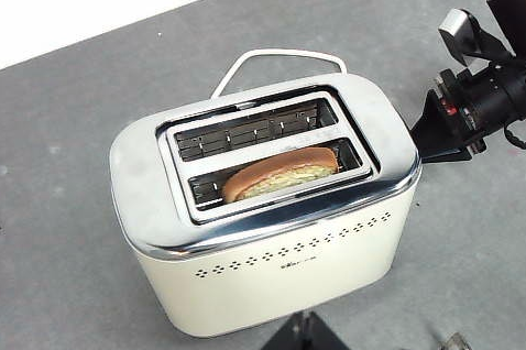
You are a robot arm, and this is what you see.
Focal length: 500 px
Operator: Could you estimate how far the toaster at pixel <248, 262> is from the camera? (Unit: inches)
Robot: Close to 15.4 inches.
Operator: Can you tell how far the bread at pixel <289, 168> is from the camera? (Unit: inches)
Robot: Close to 15.5 inches.
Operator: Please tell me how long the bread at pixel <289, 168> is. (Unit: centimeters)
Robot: It comes to about 9.6 centimeters.
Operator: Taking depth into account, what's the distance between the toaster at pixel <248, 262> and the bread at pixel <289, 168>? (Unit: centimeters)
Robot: Approximately 8.1 centimeters.
